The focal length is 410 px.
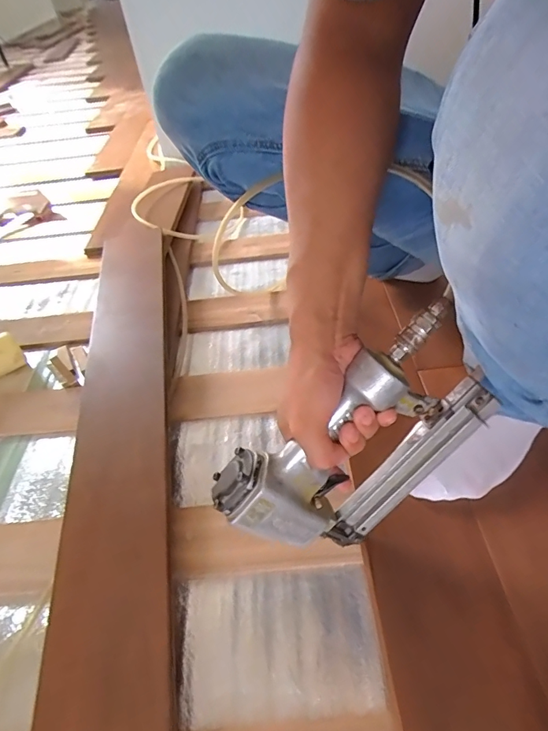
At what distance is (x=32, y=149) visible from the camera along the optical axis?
1.382 metres

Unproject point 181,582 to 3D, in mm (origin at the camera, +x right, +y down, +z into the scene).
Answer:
(-98, 229, 435)

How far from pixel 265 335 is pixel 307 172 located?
383 millimetres

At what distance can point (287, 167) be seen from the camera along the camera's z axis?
33.7 cm

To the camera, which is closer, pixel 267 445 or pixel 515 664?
pixel 515 664

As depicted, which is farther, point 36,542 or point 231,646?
point 36,542

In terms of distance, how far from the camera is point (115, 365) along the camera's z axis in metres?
0.658

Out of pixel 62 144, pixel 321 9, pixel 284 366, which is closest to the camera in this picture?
pixel 321 9

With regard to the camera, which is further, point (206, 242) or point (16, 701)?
point (206, 242)

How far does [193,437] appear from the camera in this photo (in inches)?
22.42

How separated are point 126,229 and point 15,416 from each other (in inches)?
19.60

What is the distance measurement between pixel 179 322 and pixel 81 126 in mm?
1193

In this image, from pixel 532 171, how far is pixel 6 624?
0.572m

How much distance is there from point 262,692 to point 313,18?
546 mm

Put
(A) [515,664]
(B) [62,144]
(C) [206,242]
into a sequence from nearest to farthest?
(A) [515,664] → (C) [206,242] → (B) [62,144]

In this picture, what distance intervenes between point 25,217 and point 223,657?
3.484ft

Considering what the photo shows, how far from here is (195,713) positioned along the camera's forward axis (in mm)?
362

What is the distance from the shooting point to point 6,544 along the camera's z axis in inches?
18.90

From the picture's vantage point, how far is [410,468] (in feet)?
1.284

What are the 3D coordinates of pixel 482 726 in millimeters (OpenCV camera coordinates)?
(169, 292, 333)

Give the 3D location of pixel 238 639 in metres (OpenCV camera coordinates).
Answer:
(-0.035, 0.267, 0.400)

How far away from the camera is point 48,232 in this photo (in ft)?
3.346

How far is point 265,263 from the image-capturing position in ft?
2.746
